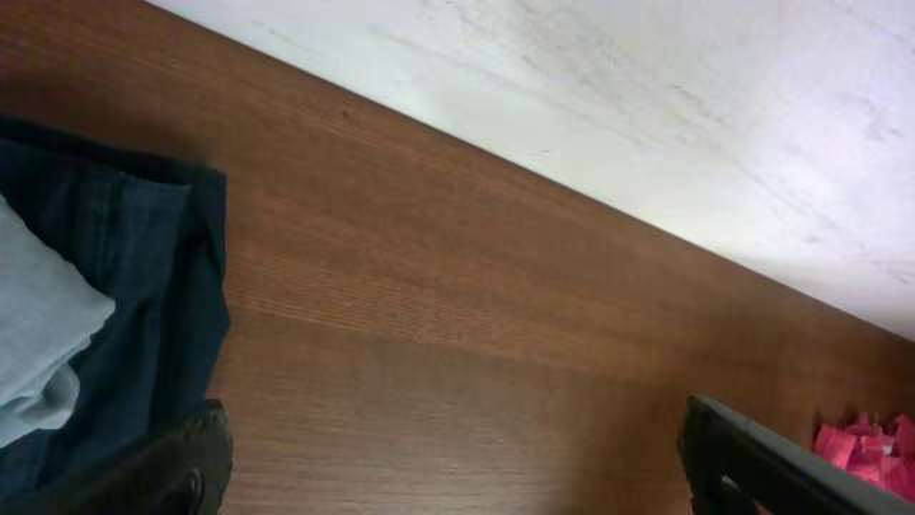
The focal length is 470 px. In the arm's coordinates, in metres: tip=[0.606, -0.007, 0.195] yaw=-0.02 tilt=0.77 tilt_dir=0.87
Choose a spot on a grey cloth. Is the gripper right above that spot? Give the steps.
Grey cloth: pixel (55, 309)
Going straight down, the gripper lands at: (274, 351)
Gap right in the picture ≈ -0.086 m
Gap up in the picture ≈ 0.022 m
Picture right, in the arm's axes = (cos(yaw), sin(yaw)) = (cos(-0.02), sin(-0.02)) = (1.000, -0.020)
Picture up, in the arm's axes = (-sin(yaw), cos(yaw)) = (0.020, 1.000)
Move = gap right × picture right + gap up × picture up = -0.086 × (1.000, -0.020) + 0.022 × (0.020, 1.000) = (-0.086, 0.024) m
Target = tip + move = (0.606, -0.007) + (-0.086, 0.024) = (0.520, 0.017) m
Distance to move = √((-0.086)² + 0.024²) = 0.089 m
Lined up (within 0.02 m)? 0.089 ≥ 0.02, so no
